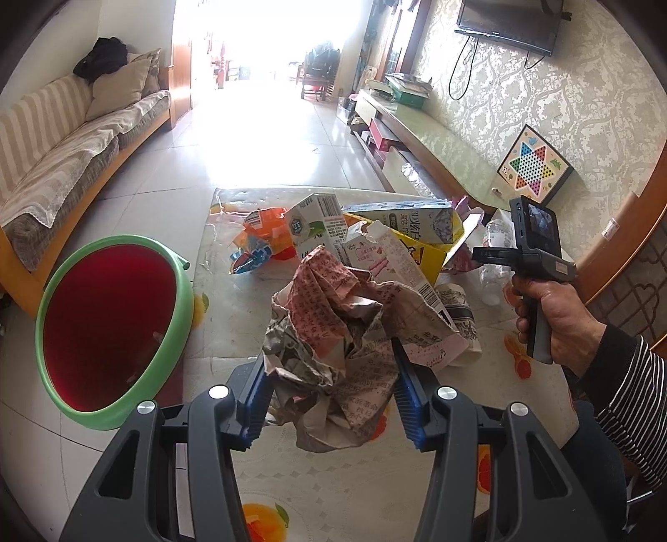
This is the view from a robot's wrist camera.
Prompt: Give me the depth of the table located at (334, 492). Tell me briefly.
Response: Close to 16.8 cm.

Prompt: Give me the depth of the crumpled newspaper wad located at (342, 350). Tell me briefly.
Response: Close to 9.2 cm.

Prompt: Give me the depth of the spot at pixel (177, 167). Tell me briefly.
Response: Close to 119.2 cm.

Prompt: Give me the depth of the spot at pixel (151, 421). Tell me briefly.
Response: Close to 5.4 cm.

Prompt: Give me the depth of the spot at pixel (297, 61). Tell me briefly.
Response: Close to 312.6 cm.

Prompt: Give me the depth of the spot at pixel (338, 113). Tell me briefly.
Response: Close to 211.8 cm.

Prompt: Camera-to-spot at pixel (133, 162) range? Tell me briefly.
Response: Approximately 118.6 cm.

